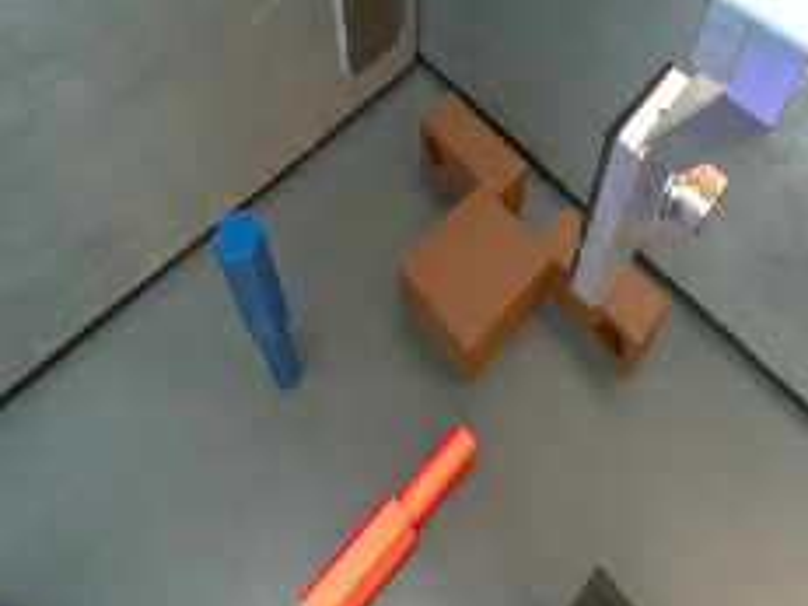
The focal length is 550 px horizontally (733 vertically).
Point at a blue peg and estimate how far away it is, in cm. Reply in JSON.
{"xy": [260, 295], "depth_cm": 25.0}
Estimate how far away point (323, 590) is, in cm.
24.7
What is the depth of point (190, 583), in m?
0.267
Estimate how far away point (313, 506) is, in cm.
28.4
